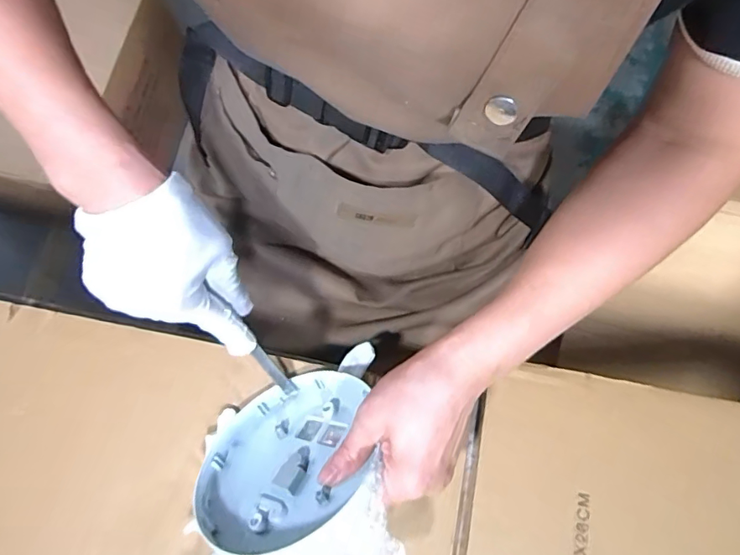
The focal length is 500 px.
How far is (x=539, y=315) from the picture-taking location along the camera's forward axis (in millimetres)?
304

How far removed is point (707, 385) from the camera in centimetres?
67.8

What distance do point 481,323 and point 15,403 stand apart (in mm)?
379

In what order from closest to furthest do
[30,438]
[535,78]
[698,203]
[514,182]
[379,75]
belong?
[535,78]
[379,75]
[698,203]
[514,182]
[30,438]

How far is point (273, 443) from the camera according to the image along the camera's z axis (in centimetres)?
38.2

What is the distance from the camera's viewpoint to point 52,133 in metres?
0.276

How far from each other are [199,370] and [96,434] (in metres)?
0.094

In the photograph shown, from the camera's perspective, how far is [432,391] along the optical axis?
301 mm

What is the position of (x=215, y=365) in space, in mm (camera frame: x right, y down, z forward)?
(-127, 73, 417)

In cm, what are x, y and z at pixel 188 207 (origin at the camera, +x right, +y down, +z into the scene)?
(-11.0, -4.3, 30.2)

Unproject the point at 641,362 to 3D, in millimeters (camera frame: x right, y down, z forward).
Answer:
(402, 125, 732)

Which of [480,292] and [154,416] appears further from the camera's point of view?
[480,292]

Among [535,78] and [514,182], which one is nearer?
[535,78]

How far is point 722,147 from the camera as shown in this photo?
10.81 inches

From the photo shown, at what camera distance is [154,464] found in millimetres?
404

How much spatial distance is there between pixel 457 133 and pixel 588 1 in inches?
3.07

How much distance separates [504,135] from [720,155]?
0.145 meters

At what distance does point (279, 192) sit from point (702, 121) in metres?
0.291

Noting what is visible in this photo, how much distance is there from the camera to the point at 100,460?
1.336 ft

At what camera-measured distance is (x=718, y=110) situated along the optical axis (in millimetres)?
274

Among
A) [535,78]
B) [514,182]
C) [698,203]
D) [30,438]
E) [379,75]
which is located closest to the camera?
[535,78]

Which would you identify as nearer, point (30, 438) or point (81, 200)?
point (81, 200)

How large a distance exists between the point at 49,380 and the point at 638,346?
74.7 centimetres
